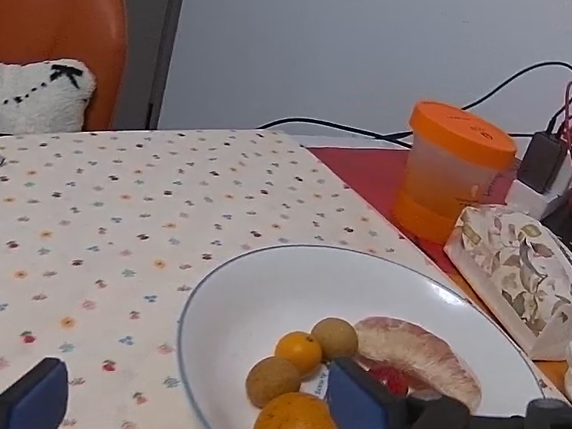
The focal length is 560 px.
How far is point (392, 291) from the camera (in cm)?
33.8
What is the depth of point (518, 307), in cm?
36.1
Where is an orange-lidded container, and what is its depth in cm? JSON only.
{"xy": [459, 151], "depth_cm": 42.6}
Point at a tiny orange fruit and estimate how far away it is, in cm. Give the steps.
Position in the image: (300, 349)
Edge pixels: (281, 337), (319, 364)
Span in the image = √((319 − 281)² + (364 − 337)²) = 47 px
Actual span ≈ 2.4 cm
Distance = focal length × actual span ÷ span in the image = 560 × 2.4 ÷ 47 = 28.6 cm
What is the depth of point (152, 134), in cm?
54.0
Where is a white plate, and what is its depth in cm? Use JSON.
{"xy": [275, 291], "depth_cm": 32.2}
